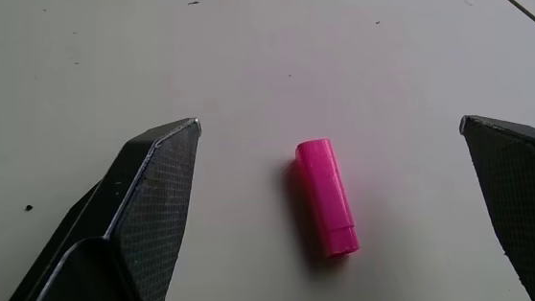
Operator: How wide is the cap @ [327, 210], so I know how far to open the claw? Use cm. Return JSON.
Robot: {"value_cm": 1.2}
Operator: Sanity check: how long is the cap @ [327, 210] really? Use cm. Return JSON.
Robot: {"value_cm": 3.6}
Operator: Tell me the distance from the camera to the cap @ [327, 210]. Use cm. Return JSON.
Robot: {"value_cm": 11.3}
